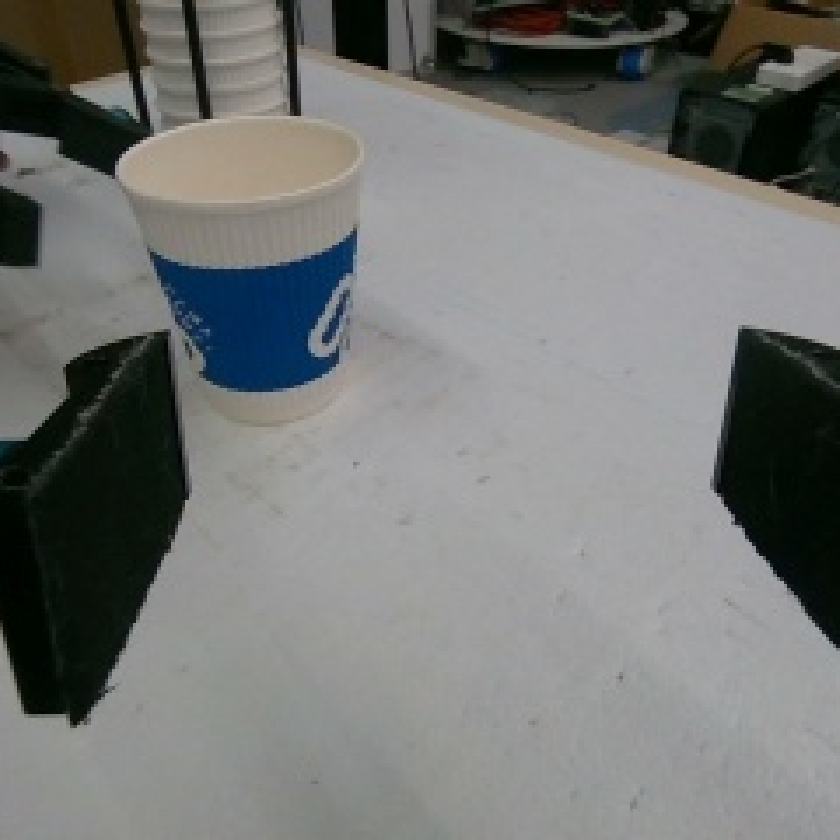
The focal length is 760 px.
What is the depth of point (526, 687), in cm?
20.0
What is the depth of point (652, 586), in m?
0.224
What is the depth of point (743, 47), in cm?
233.4
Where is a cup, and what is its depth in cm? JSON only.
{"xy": [253, 264], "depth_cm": 23.4}
